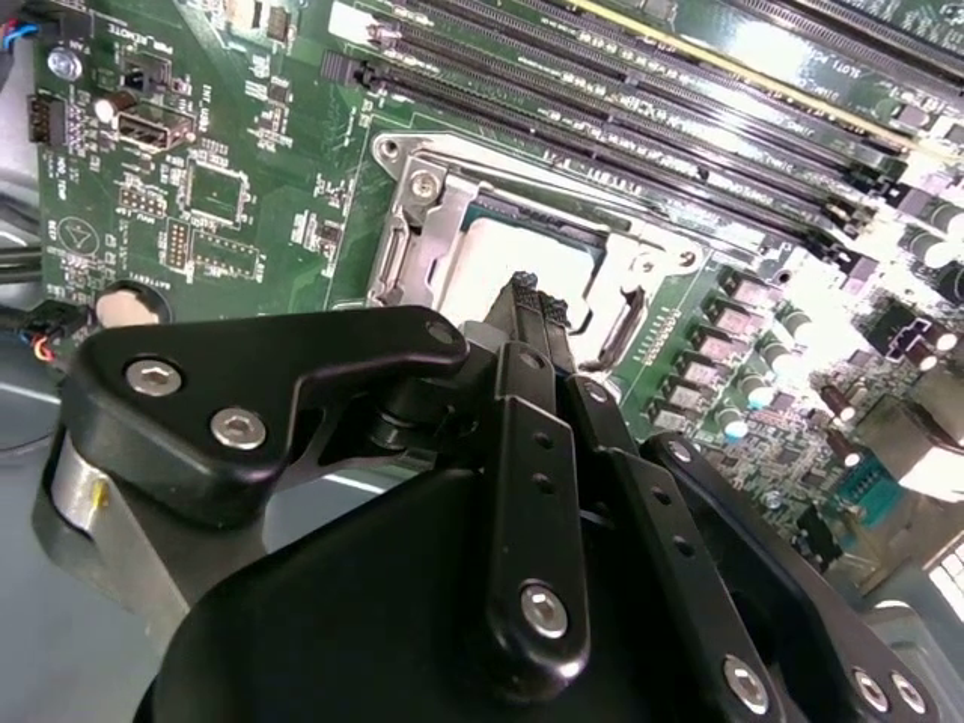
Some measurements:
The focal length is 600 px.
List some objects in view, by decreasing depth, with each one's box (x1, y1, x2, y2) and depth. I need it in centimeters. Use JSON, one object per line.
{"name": "green motherboard", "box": [32, 0, 964, 539], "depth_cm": 17.0}
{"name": "black memory slot", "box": [363, 63, 812, 244], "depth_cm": 15.7}
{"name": "black memory slot", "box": [396, 27, 828, 217], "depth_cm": 15.4}
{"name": "black memory slot", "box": [407, 0, 865, 170], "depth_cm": 14.8}
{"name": "black memory slot", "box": [725, 0, 964, 107], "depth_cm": 14.7}
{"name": "black memory slot", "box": [779, 0, 964, 81], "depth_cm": 14.6}

